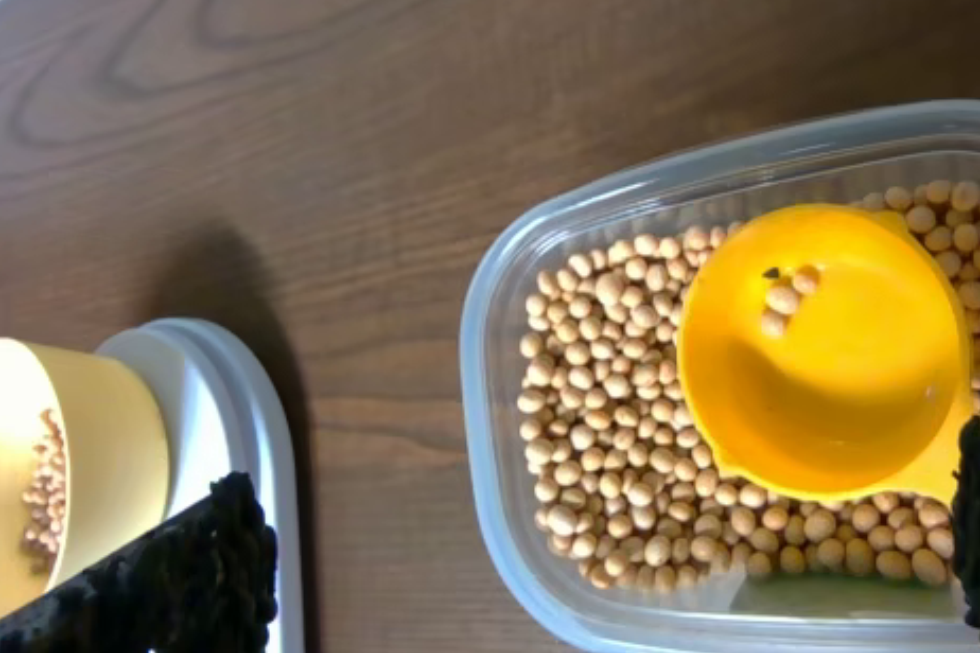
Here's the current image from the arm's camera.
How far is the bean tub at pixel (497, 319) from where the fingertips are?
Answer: approx. 10.2cm
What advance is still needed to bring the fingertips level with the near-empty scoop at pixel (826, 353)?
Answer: approx. 7.9cm
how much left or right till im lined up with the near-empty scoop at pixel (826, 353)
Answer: 6.1cm right
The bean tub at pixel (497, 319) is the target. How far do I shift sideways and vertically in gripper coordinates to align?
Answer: 2.5cm left and 2.0cm down
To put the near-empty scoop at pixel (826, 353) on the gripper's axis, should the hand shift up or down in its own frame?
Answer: down
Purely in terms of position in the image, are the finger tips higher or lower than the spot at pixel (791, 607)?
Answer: higher
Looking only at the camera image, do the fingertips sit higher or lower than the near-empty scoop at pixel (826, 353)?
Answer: lower
